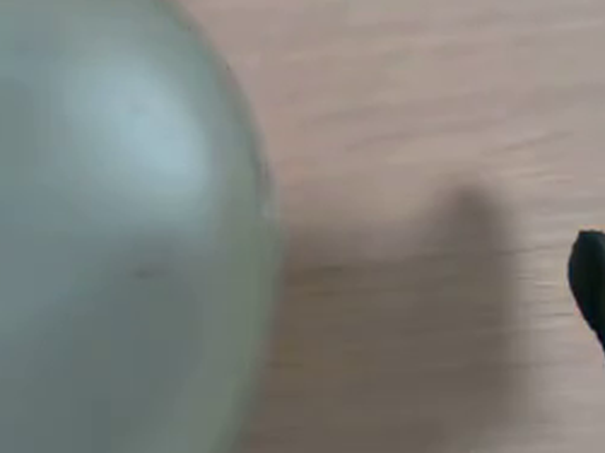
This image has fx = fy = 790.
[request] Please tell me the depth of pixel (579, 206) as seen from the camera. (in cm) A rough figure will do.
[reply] 17 cm
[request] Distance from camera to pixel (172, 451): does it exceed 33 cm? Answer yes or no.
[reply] No
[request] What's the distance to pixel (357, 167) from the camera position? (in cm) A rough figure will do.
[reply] 18 cm
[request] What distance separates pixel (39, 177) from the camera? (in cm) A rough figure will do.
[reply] 18 cm
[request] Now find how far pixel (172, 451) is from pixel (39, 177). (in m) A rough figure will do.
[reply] 0.07 m
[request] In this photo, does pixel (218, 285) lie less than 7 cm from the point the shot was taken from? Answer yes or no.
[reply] No
